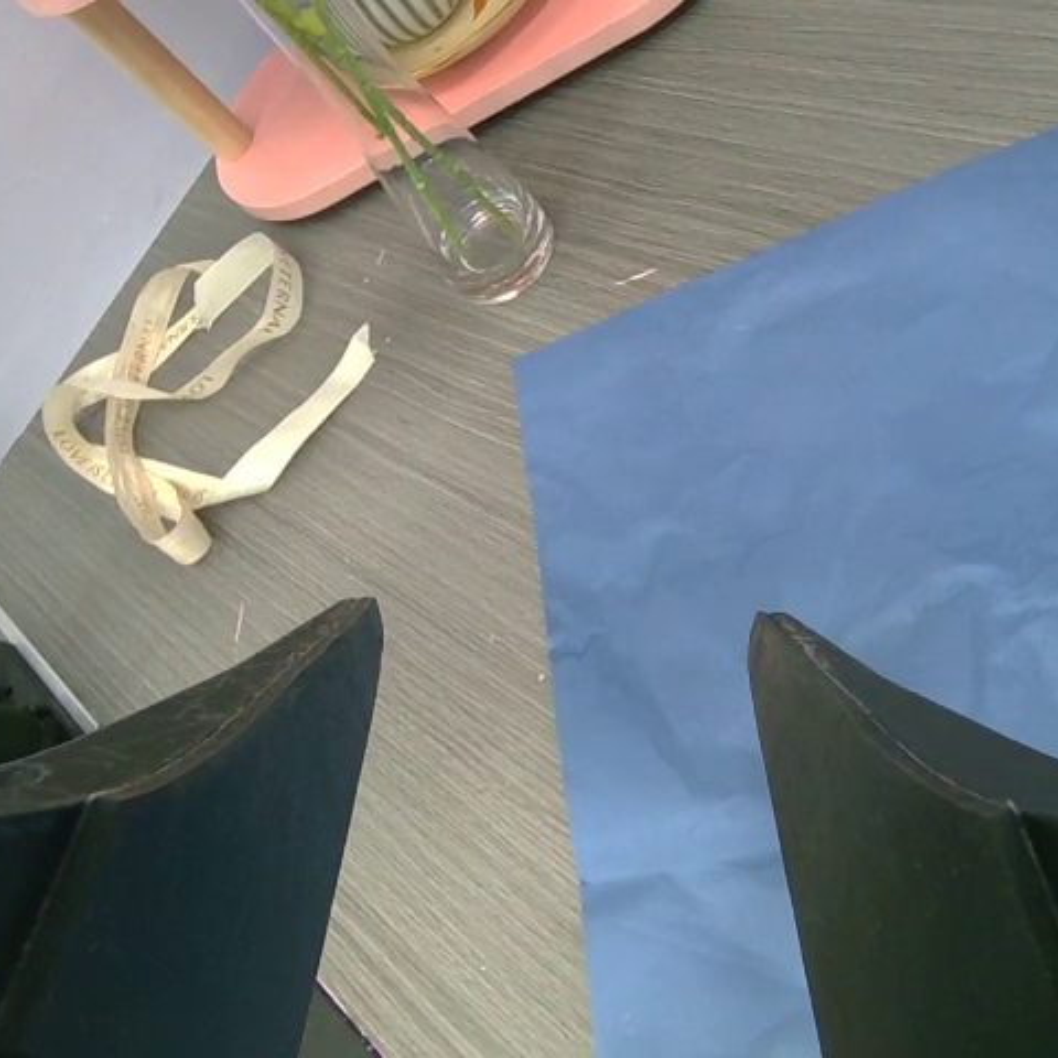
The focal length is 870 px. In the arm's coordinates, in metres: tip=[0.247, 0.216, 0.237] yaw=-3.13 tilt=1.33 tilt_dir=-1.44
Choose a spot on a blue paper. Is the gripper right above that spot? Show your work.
Blue paper: pixel (962, 430)
Where the gripper would land: (814, 794)
Gap right in the image ≈ 0.077 m
Gap up in the image ≈ 0.139 m
Image right, in the arm's axes = (cos(yaw), sin(yaw)) = (cos(-3.13), sin(-3.13)) = (-1.000, -0.012)
Image up, in the arm's axes = (-sin(yaw), cos(yaw)) = (0.012, -1.000)
Move = gap right × image right + gap up × image up = 0.077 × (-1.000, -0.012) + 0.139 × (0.012, -1.000) = (-0.075, -0.140) m
Target = tip + move = (0.247, 0.216) + (-0.075, -0.140) = (0.172, 0.076) m
Length of the move = √((-0.075)² + (-0.140)²) = 0.159 m
Lined up (within 0.02 m)? 0.159 ≥ 0.02, so no
